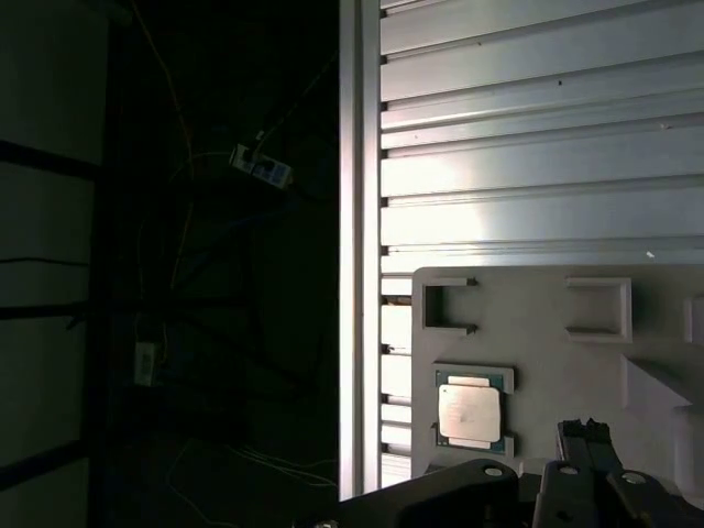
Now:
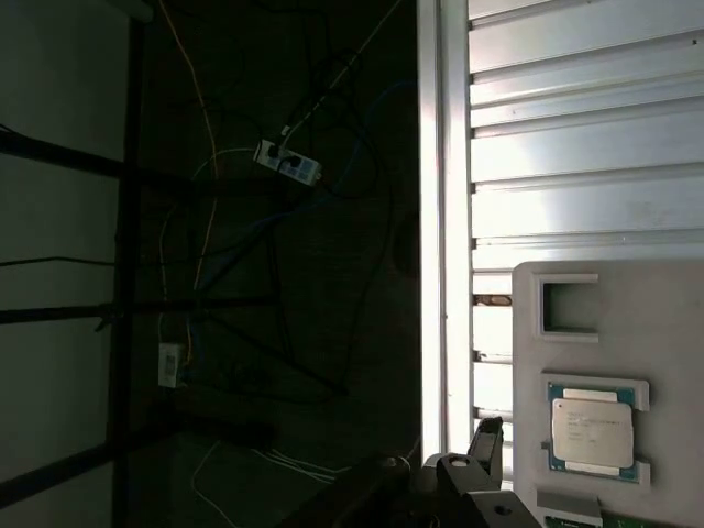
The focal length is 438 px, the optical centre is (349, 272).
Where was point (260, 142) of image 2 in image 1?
[235, 146]
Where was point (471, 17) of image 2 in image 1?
[383, 52]
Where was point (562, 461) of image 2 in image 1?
[446, 438]
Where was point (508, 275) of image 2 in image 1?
[410, 278]
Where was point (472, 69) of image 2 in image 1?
[383, 98]
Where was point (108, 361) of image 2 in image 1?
[83, 359]
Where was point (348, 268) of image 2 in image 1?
[318, 270]
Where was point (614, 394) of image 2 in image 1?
[486, 380]
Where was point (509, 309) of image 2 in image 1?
[410, 308]
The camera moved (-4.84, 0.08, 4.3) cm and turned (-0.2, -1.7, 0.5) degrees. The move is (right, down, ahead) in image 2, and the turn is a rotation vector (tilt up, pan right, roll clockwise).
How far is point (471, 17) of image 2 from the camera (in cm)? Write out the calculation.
Same point in image 1: (383, 52)
Lens distortion: small
With the camera's turn undone = (383, 52) rotated by (0.2, 1.7, -0.5) degrees = (394, 49)
Disparity in x = 394 − 471 = -77 px
Pixels from centre = 394 − 349 = 45 px
Depth = (focal length × move right − pixels from centre × move ahead) ÷ disparity = (438 × (-4.84) − 45 × 4.3) ÷ (-77) = (-2119.92 − 193.5) ÷ (-77) = -2313.42 ÷ (-77) = 30.0 cm
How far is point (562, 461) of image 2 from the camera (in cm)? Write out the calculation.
Same point in image 1: (446, 438)
Lens distortion: small
With the camera's turn undone = (446, 438) rotated by (0.2, 1.7, -0.5) degrees = (461, 437)
Disparity in x = 461 − 562 = -101 px
Pixels from centre = 461 − 349 = 112 px
Depth = (focal length × move right − pixels from centre × move ahead) ÷ disparity = (438 × (-4.84) − 112 × 4.3) ÷ (-101) = (-2119.92 − 481.6) ÷ (-101) = -2601.52 ÷ (-101) = 25.8 cm
